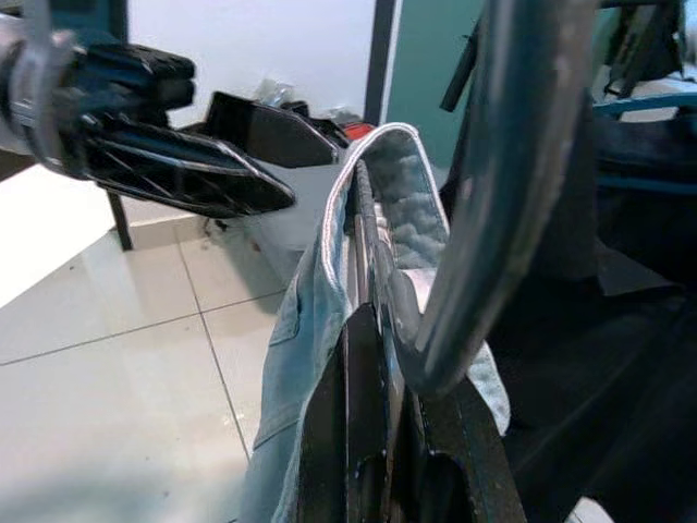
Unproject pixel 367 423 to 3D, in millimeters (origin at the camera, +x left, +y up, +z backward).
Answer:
(-3, -26, -69)

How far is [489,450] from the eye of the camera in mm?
66

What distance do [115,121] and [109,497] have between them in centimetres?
94.1

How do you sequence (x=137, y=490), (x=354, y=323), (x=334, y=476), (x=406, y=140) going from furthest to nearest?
(x=137, y=490) > (x=406, y=140) > (x=354, y=323) > (x=334, y=476)

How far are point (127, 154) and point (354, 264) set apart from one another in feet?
0.34

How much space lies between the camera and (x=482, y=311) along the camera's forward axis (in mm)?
59

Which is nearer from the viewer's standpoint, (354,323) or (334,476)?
(334,476)

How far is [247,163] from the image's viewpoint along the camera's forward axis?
0.547 feet

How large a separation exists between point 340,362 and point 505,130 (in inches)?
1.93

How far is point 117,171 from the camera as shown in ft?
0.56

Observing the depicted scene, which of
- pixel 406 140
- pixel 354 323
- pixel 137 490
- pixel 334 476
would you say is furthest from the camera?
pixel 137 490

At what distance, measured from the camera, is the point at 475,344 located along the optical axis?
60 millimetres

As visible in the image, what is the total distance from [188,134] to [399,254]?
0.09 m

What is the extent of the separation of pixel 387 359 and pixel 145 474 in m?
1.00

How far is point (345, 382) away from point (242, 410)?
0.98 m

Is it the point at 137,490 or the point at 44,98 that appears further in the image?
the point at 137,490

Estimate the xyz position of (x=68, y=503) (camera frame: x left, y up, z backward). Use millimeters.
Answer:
(533, -472, -852)

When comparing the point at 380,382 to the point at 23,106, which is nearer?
the point at 380,382

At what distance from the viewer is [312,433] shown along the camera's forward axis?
70 millimetres

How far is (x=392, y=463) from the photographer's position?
0.07 metres

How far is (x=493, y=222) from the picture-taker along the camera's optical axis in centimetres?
5.5

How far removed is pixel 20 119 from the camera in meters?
0.17

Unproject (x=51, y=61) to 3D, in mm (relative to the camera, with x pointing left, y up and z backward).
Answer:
(108, 72, -163)
